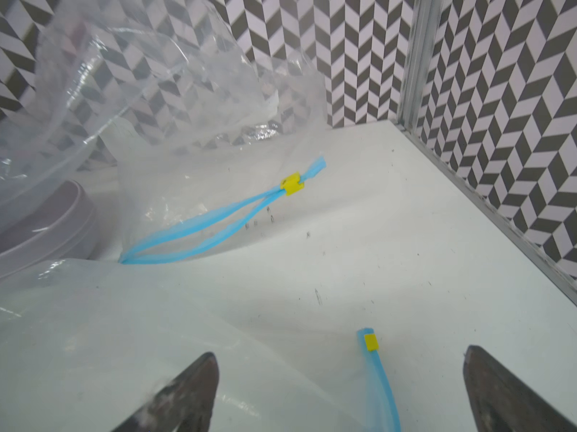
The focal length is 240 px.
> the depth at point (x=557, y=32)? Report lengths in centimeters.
22.8 centimeters
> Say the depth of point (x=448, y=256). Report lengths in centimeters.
25.3 centimeters
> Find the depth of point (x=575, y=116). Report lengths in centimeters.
22.5 centimeters
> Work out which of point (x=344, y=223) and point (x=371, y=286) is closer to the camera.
point (x=371, y=286)
